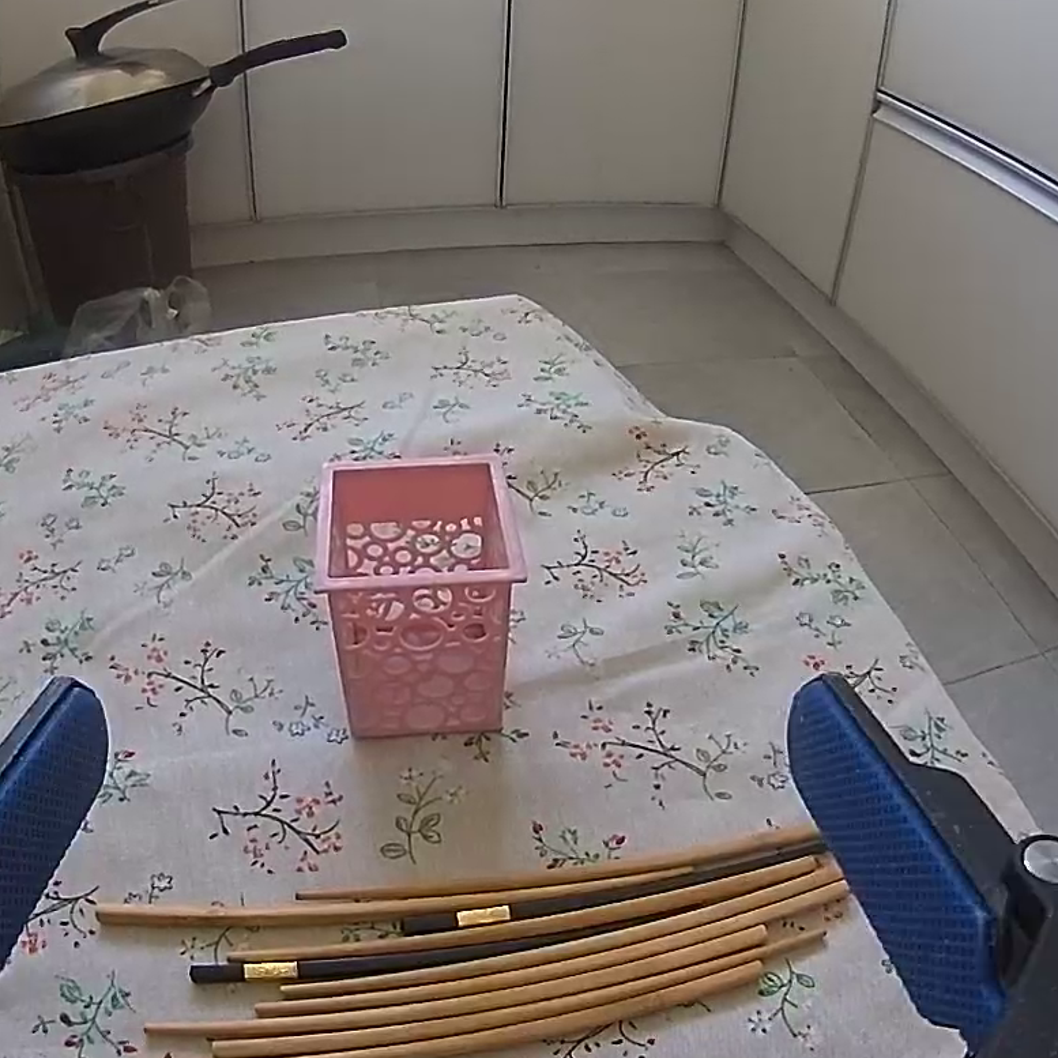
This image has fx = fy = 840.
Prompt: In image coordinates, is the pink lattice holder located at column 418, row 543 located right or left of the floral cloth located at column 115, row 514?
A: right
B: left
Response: A

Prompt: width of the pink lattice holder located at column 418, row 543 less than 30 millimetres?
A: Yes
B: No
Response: B

